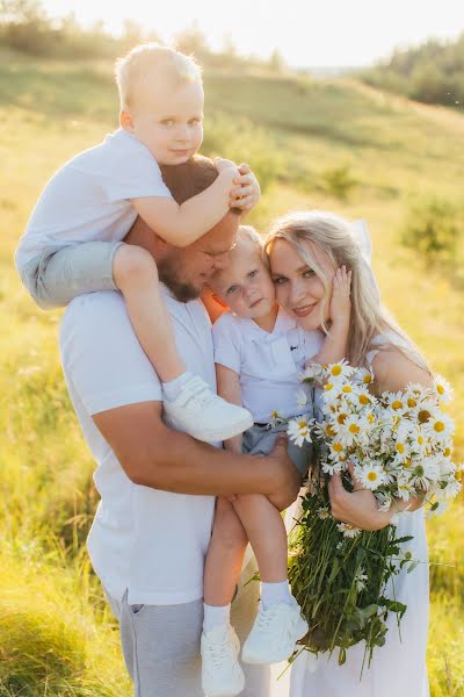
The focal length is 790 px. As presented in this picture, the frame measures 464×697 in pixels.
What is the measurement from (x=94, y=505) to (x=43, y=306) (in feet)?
8.84

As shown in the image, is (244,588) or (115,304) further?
(244,588)

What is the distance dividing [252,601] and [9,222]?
40.6 feet

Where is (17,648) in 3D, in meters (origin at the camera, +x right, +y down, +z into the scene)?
(-0.87, 1.22, 3.23)

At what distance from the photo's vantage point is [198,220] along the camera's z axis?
220 cm

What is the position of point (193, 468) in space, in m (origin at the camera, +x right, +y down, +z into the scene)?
(-0.10, 0.32, 2.10)

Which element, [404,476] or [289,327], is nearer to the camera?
[404,476]

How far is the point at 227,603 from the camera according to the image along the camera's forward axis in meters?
2.28

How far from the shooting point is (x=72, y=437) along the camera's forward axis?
5137mm

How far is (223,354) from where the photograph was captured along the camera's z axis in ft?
8.10

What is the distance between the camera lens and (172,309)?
229 cm

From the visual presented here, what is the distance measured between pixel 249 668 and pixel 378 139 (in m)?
37.4

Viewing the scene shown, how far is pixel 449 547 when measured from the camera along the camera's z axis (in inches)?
176

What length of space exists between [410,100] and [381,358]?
160 feet

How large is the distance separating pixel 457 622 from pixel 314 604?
193cm

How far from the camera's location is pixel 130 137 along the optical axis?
236 centimetres

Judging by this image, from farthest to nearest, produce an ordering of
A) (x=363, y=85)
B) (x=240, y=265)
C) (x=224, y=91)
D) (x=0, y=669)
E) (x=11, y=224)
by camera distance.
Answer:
(x=363, y=85) → (x=224, y=91) → (x=11, y=224) → (x=0, y=669) → (x=240, y=265)

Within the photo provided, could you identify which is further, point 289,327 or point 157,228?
point 289,327

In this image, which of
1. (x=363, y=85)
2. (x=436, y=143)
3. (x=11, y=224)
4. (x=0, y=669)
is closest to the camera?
(x=0, y=669)

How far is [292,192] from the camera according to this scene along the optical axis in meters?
24.2

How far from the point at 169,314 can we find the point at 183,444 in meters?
0.40

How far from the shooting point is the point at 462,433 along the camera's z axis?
22.9 ft

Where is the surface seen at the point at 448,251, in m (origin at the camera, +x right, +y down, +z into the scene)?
(4.73, -2.12, 17.36)
